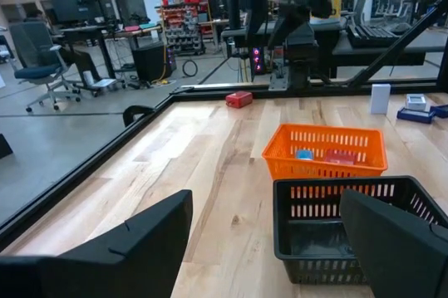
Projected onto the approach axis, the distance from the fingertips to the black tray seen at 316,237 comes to 15.3cm.
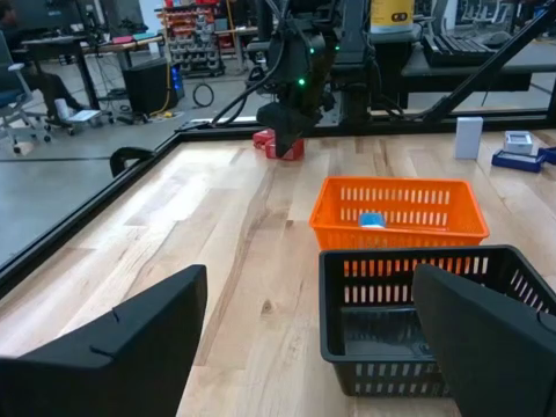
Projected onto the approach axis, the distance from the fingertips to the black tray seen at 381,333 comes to 15.2cm.
